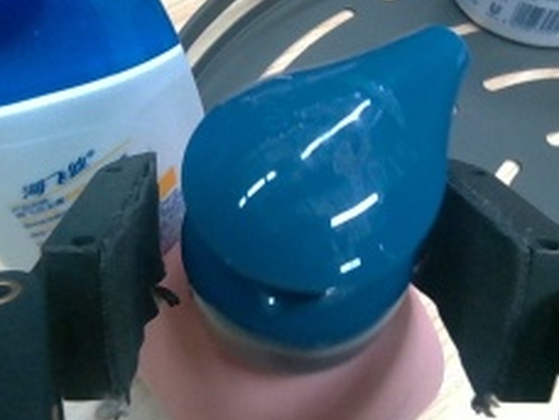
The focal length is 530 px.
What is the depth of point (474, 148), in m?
0.249
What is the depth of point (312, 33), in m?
0.290
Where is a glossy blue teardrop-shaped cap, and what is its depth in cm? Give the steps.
Position in the image: (315, 163)
Opposite edges: (282, 344), (334, 64)
Apparent span = sqrt((334 - 282)^2 + (344 - 64)^2) = 285 px
Actual span ≈ 4.4 cm
Depth = focal length * actual span / apparent span = 530 * 4.4 / 285 = 8.2 cm
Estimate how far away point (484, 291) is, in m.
0.081
